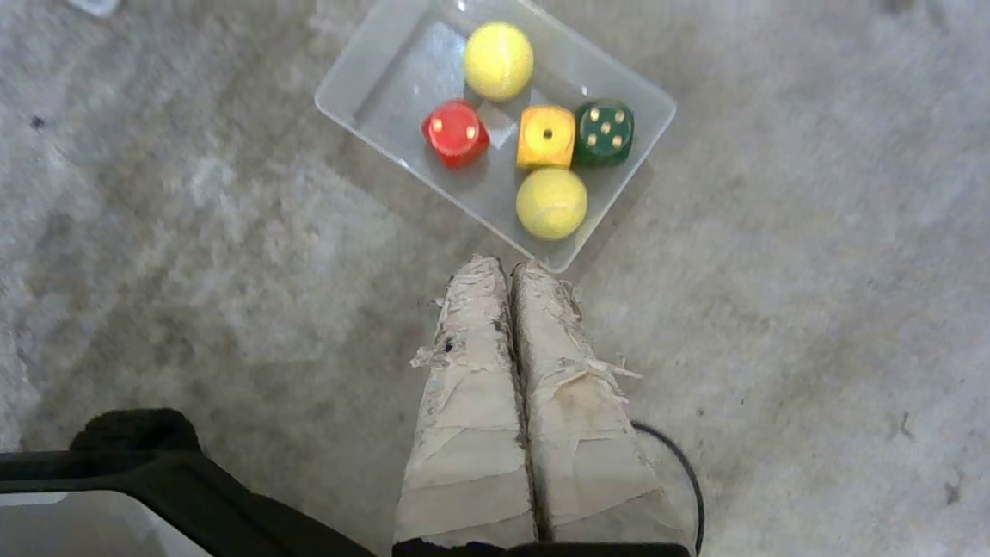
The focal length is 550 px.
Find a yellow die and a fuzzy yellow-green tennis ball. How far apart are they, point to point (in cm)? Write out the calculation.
Yellow die: pixel (547, 123), depth ≈ 49.4 cm
Fuzzy yellow-green tennis ball: pixel (497, 48), depth ≈ 48.5 cm
Gap across the image ≈ 7.8 cm
Depth gap = 49.4 − 48.5 = 0.9 cm
Distance = √(gap across the image² + depth gap²) = √(7.8² + 0.9²) = 7.9 cm
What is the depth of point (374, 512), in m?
0.57
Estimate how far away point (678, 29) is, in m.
0.54
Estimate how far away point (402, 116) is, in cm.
55.3
